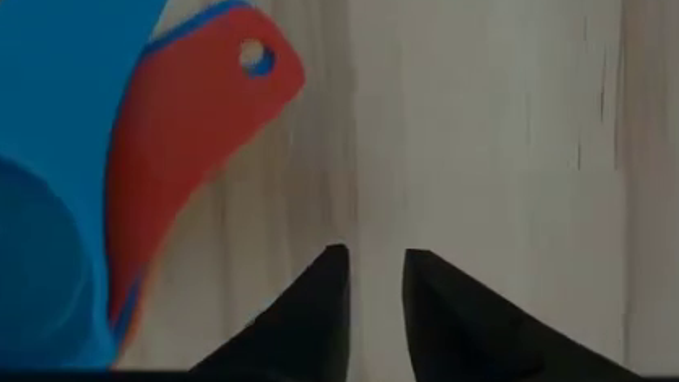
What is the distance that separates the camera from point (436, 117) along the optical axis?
200mm

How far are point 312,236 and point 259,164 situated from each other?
33 millimetres

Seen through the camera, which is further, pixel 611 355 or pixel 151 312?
pixel 611 355

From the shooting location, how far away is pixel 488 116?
0.669ft

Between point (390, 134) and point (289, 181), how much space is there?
0.042 meters

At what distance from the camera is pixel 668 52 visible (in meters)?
0.214

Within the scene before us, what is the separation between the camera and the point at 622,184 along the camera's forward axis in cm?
21.8

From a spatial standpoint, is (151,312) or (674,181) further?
(674,181)

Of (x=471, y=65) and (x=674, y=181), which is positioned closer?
(x=471, y=65)

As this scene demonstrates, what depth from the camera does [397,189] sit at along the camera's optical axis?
0.201 meters

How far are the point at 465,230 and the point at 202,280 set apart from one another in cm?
10.3

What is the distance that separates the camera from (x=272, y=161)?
0.630 ft

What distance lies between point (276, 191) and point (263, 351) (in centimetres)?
13.3

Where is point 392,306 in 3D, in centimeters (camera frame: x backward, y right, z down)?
(-20.7, 2.1, 4.5)

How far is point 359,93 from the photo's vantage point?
19.4 centimetres

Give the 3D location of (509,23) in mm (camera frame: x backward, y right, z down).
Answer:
(-201, 65, -64)

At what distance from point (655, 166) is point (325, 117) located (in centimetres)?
14.1

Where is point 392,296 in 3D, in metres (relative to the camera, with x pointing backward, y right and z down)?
(-0.206, 0.020, 0.041)

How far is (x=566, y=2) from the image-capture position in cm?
20.4

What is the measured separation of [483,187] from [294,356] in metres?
0.159

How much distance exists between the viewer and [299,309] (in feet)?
0.244
